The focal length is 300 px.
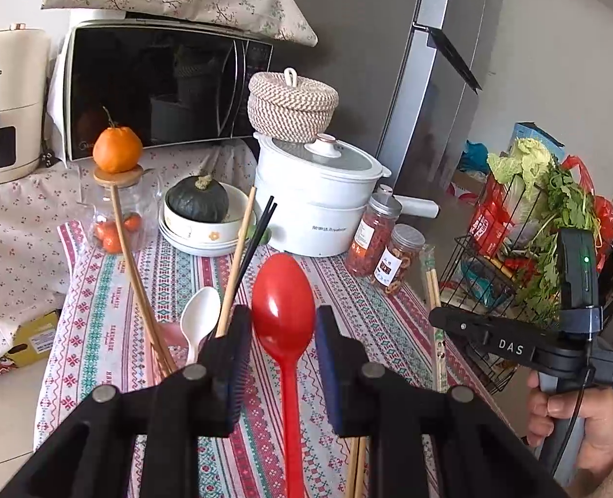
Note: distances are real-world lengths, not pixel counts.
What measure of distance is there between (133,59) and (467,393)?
0.581m

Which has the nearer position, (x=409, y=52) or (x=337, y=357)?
(x=337, y=357)

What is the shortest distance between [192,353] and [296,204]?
0.984 feet

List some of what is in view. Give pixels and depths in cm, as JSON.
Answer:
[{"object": "white spoon", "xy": [200, 317], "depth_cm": 24.3}, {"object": "patterned tablecloth", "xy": [392, 341], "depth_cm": 43.0}, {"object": "orange", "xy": [117, 152], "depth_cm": 35.3}, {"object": "red plastic spoon", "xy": [283, 296], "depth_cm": 12.2}]

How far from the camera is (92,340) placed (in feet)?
0.934

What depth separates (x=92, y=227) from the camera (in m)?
0.388

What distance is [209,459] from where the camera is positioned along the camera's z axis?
229mm

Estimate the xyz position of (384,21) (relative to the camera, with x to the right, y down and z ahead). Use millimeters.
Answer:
(202, -541, 555)

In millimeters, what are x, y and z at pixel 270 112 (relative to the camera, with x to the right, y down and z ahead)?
(-59, -231, 470)

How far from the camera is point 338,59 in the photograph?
668 mm

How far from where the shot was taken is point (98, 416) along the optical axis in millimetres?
51

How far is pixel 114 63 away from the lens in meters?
0.351

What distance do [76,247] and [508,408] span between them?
0.990 m

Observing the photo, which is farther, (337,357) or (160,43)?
(160,43)

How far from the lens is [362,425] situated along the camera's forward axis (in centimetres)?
6.6

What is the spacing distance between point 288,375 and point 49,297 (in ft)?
2.128

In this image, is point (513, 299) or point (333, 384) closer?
point (333, 384)

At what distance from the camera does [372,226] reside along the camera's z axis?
19.41 inches
